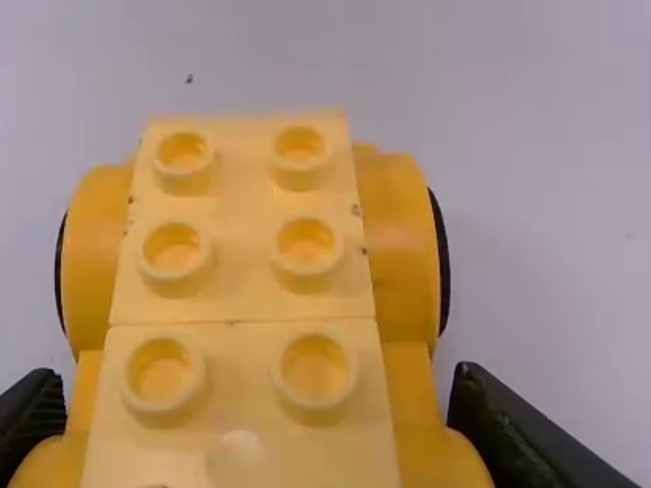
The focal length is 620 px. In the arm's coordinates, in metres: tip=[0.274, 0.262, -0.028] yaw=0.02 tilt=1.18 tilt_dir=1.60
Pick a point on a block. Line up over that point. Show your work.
Block: at (241, 434)
Spot straight below the gripper: (253, 401)
Error right in the picture ≈ 0.000 m
Error up in the picture ≈ -0.015 m
Picture right, in the arm's axes = (cos(yaw), sin(yaw)) = (cos(0.02), sin(0.02)) = (1.000, 0.020)
Picture up, in the arm's axes = (-sin(yaw), cos(yaw)) = (-0.020, 1.000)
Move = error right × picture right + error up × picture up = 0.000 × (1.000, 0.020) + (-0.015) × (-0.020, 1.000) = (0.000, -0.015) m
New position = tip + move = (0.274, 0.262) + (0.000, -0.015) = (0.274, 0.247) m
Distance to move = √(0.000² + (-0.015)²) = 0.015 m
Lined up before moving (within 0.02 m)? 0.015 < 0.02, so yes
